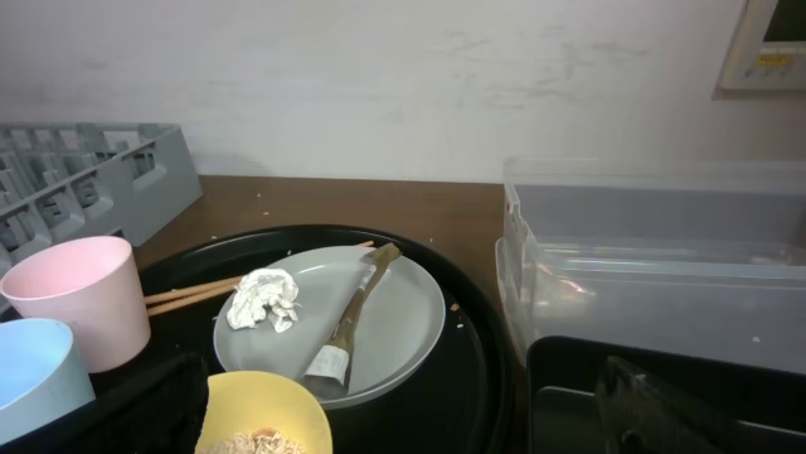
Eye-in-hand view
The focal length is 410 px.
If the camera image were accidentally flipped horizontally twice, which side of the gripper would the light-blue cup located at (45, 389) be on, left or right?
Left.
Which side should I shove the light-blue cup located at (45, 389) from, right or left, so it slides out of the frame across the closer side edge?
Right.
